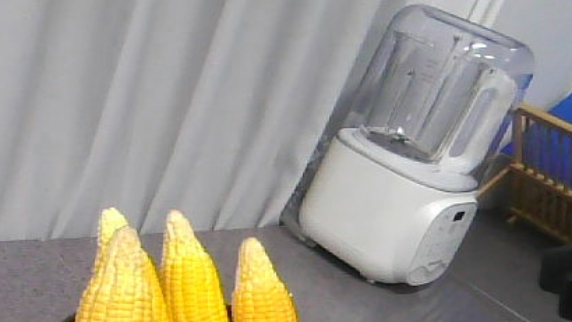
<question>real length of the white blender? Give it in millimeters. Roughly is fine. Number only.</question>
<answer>356</answer>
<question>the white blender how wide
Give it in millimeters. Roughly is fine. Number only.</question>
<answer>193</answer>
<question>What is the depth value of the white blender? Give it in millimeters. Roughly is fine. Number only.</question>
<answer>927</answer>
